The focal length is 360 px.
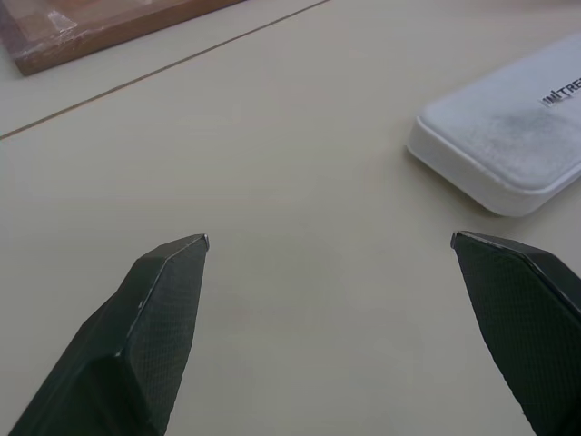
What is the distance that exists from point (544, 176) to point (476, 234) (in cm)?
10.0

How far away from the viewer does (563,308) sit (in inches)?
2.40

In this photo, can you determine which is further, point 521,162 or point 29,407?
point 521,162

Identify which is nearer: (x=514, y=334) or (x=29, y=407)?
(x=29, y=407)

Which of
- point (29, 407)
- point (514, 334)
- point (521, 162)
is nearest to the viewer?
point (29, 407)

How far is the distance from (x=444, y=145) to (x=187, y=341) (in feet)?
0.530

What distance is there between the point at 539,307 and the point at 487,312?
0.059ft

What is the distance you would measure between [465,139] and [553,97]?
68mm

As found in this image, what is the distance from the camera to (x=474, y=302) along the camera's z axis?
0.090m

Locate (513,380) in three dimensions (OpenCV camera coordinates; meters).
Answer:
(0.046, 0.033, 0.073)

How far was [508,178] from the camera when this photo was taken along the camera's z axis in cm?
16.7

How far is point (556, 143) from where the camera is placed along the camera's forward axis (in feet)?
0.583

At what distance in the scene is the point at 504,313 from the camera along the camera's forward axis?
77 millimetres

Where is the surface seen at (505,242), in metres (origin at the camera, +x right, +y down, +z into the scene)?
(0.051, 0.006, 0.085)

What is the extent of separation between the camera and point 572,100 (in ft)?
0.648

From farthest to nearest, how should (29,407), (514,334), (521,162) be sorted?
(521,162) > (514,334) > (29,407)

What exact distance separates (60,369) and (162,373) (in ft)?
0.056

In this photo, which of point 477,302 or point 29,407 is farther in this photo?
point 477,302

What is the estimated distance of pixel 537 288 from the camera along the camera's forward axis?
67mm

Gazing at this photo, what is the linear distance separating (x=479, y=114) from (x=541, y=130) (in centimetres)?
3.1

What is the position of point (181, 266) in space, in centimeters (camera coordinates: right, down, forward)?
(-2.5, 1.1, 8.1)

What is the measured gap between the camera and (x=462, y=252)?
0.098 m

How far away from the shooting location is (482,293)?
86 mm
